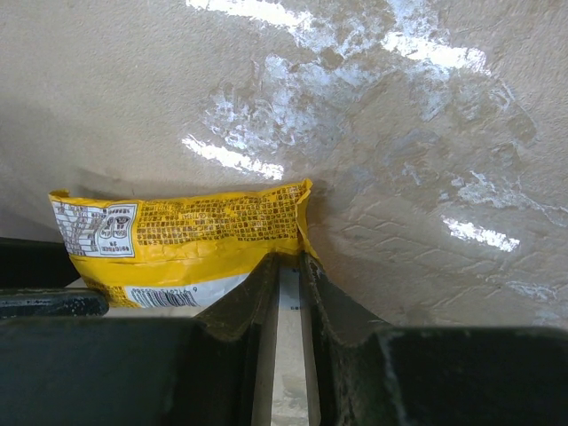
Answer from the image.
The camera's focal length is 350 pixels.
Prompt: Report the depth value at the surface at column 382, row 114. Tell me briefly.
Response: Roughly 0.129m.

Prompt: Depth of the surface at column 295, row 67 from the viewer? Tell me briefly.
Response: The camera is 0.131m from the surface at column 295, row 67.

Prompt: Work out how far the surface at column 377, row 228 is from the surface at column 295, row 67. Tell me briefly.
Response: Straight line: 0.071m.

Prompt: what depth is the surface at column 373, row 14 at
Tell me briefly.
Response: Somewhere near 0.119m.

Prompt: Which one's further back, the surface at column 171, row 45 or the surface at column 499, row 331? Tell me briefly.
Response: The surface at column 171, row 45 is further.

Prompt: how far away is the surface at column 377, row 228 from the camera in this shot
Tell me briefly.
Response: The camera is 0.143m from the surface at column 377, row 228.

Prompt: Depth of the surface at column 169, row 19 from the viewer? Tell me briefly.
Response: I'd say 0.137m.

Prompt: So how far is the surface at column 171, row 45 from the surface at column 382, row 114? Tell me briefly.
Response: ~0.089m

